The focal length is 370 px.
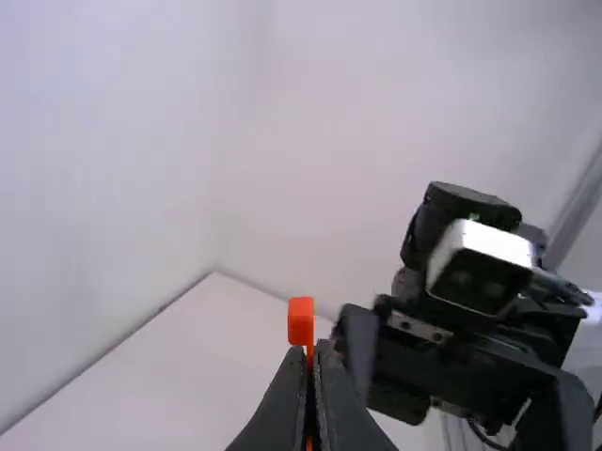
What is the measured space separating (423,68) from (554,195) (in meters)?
0.412

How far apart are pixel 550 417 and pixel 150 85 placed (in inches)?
24.36

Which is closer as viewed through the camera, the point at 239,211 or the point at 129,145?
the point at 129,145

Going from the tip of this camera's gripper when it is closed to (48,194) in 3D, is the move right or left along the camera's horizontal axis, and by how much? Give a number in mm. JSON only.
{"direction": "left", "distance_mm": 328}

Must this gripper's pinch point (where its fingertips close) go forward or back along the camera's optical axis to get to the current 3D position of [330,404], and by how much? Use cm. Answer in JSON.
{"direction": "back", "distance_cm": 3.2}

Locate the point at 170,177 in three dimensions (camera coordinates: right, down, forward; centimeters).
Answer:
(-26.8, -10.1, 71.0)

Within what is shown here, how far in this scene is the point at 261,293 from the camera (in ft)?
3.456

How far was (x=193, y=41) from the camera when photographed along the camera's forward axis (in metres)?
0.628

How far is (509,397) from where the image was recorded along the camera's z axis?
0.208 meters

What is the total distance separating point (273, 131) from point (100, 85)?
19.71 inches

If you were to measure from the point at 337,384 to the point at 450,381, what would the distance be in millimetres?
177

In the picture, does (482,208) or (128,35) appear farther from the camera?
(128,35)

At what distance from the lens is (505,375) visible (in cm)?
20.2

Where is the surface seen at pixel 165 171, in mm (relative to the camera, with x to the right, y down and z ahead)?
(-270, -108, 686)

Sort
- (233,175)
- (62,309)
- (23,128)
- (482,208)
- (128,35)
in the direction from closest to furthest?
(482,208) < (23,128) < (128,35) < (62,309) < (233,175)

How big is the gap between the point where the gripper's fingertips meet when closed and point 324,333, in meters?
0.909

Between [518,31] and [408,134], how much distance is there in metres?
0.297

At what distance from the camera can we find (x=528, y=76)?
773 mm

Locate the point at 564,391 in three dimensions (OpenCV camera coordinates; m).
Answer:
(0.133, 0.085, 0.190)

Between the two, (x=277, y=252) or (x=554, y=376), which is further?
(x=277, y=252)

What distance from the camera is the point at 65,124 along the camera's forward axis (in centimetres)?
44.6

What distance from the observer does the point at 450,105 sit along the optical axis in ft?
2.704

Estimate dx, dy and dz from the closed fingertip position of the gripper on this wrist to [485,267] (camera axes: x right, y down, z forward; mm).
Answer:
(87, -15, 86)

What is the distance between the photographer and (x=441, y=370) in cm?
21.7

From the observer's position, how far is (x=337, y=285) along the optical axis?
1008mm

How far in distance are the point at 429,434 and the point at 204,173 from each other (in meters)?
0.739

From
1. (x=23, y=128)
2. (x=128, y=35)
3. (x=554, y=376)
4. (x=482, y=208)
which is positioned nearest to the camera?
(x=554, y=376)
